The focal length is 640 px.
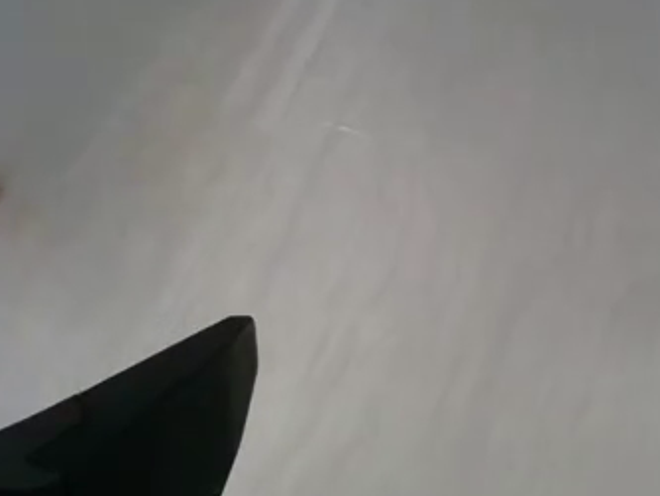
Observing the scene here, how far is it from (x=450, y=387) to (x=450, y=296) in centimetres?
4.6

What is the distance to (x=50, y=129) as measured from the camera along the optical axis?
0.346 meters

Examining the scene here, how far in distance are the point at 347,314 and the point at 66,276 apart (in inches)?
5.21

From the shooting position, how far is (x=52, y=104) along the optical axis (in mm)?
353

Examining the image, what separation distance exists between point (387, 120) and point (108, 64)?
0.156 meters

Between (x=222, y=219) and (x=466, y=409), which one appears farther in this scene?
(x=222, y=219)

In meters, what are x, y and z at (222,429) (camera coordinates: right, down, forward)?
(-0.015, 0.027, 0.097)

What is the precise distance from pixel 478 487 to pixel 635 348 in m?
0.112

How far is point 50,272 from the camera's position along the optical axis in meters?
0.316

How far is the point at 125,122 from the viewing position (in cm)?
35.1

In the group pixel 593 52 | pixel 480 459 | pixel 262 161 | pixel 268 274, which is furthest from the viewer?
pixel 593 52

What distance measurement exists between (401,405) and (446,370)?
0.028 meters

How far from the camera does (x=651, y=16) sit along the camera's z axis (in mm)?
418

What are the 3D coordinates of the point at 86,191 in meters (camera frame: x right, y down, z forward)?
(-0.119, -0.028, 0.334)

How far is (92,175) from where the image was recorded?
338 mm

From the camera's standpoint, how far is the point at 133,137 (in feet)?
1.141

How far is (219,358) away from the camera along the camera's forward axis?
9.4 cm

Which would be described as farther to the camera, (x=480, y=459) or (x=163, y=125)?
(x=163, y=125)

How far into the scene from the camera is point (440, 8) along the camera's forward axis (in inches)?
15.88

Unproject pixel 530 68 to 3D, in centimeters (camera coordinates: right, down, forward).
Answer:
(12.6, -11.3, 38.9)

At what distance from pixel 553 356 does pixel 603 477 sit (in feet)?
0.199

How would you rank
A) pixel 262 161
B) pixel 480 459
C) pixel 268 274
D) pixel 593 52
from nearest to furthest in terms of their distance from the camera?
pixel 480 459
pixel 268 274
pixel 262 161
pixel 593 52

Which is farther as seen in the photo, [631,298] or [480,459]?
[631,298]
